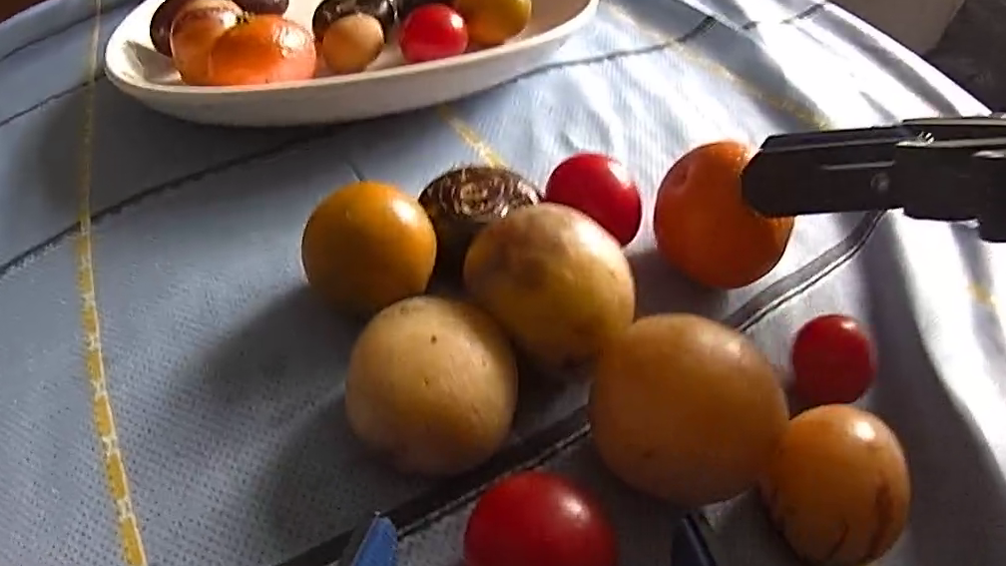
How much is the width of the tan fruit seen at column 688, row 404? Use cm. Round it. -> 4 cm.
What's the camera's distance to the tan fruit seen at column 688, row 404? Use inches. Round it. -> 5 in.
